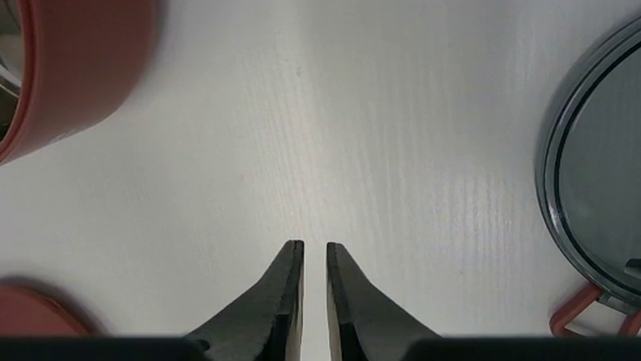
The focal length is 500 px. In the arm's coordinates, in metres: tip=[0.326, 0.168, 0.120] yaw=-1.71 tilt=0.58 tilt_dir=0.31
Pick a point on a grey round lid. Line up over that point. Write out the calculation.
Grey round lid: pixel (630, 145)
Where the gripper would land: (376, 154)
Error right in the picture ≈ 0.110 m
Error up in the picture ≈ 0.014 m
Picture right, in the arm's axes = (cos(yaw), sin(yaw)) = (cos(-1.71), sin(-1.71)) = (-0.139, -0.990)
Picture up, in the arm's axes = (-sin(yaw), cos(yaw)) = (0.990, -0.139)
Move = error right × picture right + error up × picture up = 0.110 × (-0.139, -0.990) + 0.014 × (0.990, -0.139) = (-0.001, -0.111) m
Goal = tip + move = (0.326, 0.168) + (-0.001, -0.111) = (0.325, 0.057) m
Distance to move = √((-0.001)² + (-0.111)²) = 0.111 m
Lined up before moving (within 0.02 m)? 0.111 ≥ 0.02, so no
